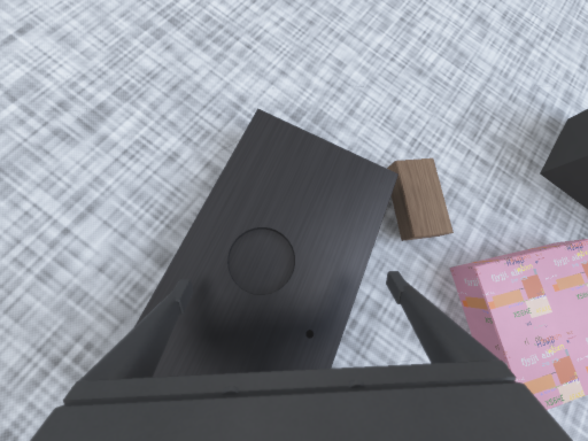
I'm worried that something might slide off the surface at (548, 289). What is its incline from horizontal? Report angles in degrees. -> 0°.
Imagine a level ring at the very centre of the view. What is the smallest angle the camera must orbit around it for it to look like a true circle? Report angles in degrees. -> 15°.
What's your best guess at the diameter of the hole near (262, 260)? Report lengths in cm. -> 4.1 centimeters.
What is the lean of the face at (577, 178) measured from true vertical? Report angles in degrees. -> 0°.
